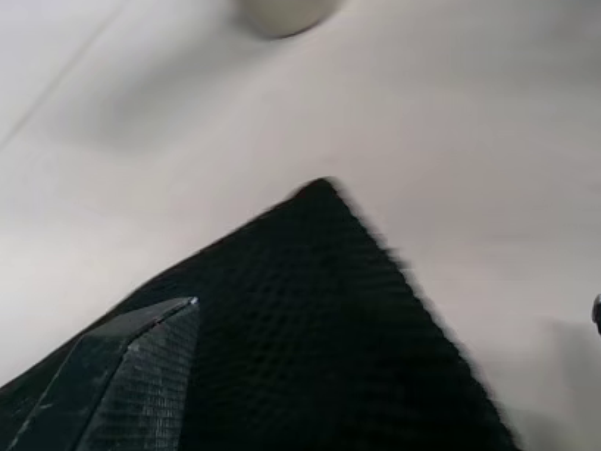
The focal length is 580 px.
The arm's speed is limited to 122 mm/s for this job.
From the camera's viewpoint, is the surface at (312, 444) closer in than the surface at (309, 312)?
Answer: Yes
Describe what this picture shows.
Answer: A dark textured cloth lies on a pale surface, with a dark ribbed gripper finger at the lower left and part of a light-coloured object at the top edge.
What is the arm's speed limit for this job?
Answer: The arm's speed limit is 122 mm/s.
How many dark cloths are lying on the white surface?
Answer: There is one dark cloth.
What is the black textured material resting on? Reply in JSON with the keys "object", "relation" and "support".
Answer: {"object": "black textured material", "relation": "on", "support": "white surface"}
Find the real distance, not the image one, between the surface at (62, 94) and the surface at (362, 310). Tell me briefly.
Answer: A string stretched from the surface at (62, 94) to the surface at (362, 310) would measure 0.241 meters.
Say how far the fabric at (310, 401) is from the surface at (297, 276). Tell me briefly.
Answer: The fabric at (310, 401) and the surface at (297, 276) sit about 0.033 meters from each other.
